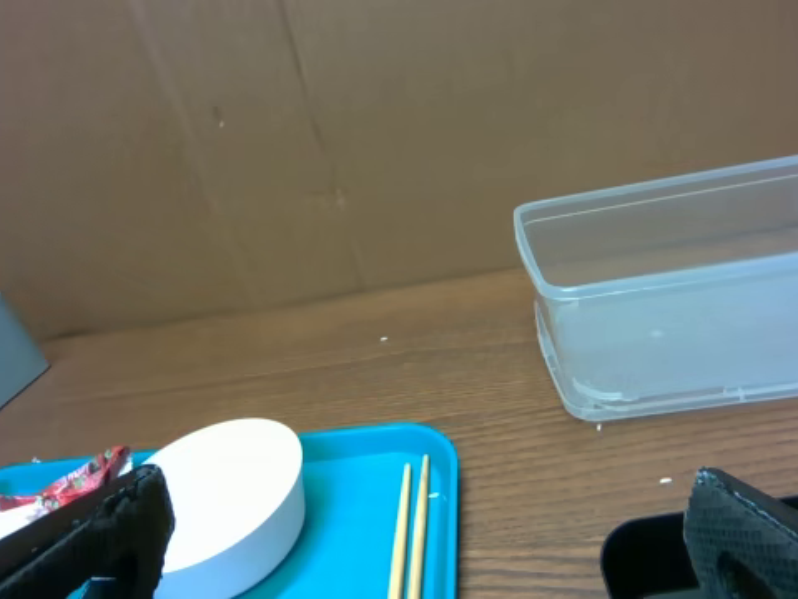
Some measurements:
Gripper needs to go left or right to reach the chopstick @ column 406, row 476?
left
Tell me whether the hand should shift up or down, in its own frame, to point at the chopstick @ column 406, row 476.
down
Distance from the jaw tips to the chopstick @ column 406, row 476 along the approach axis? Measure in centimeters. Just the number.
20
